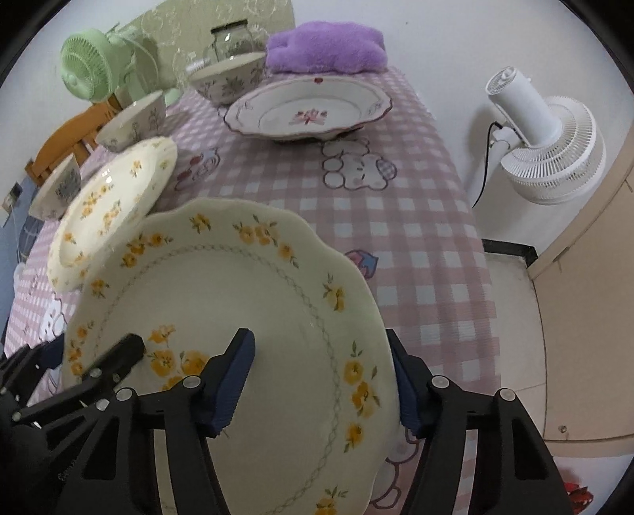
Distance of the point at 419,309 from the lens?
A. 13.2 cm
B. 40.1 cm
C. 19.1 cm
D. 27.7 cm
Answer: A.
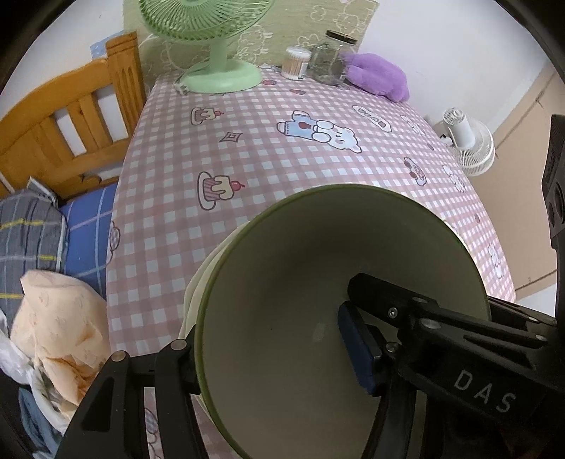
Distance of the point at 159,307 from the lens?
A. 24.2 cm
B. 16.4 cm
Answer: B.
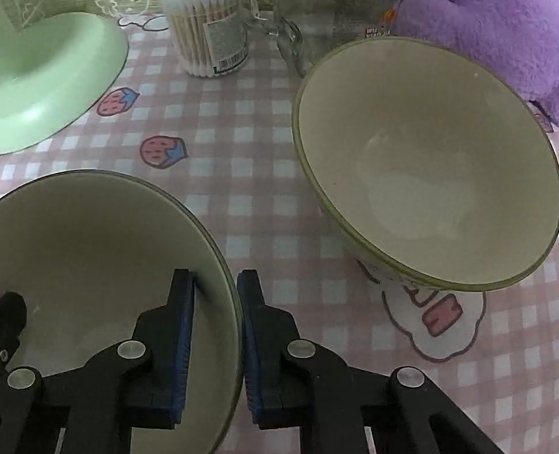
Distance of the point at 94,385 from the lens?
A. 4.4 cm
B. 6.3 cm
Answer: B.
